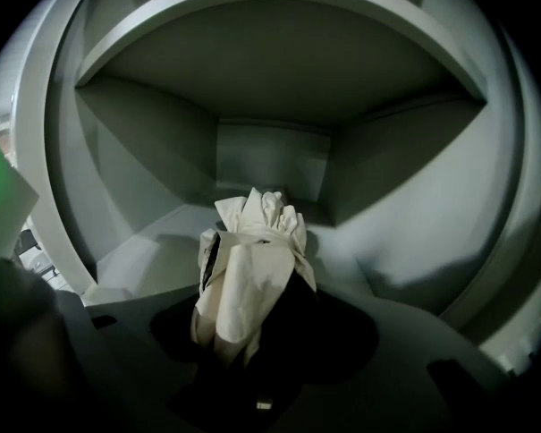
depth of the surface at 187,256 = 14.3 cm
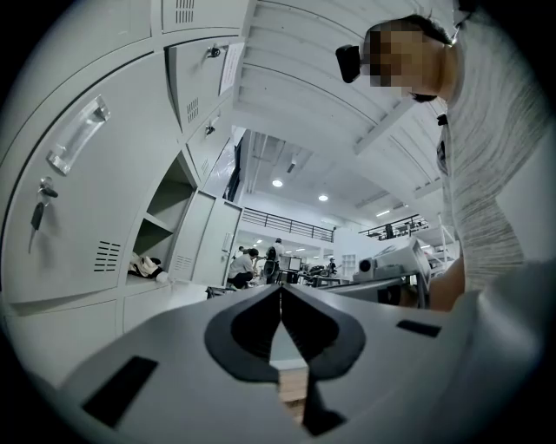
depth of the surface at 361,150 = 151.1 cm
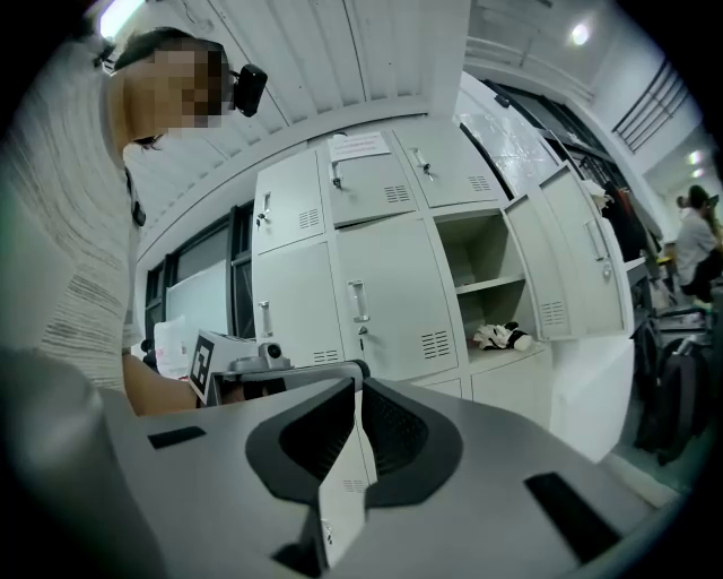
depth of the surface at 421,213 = 46.3 cm
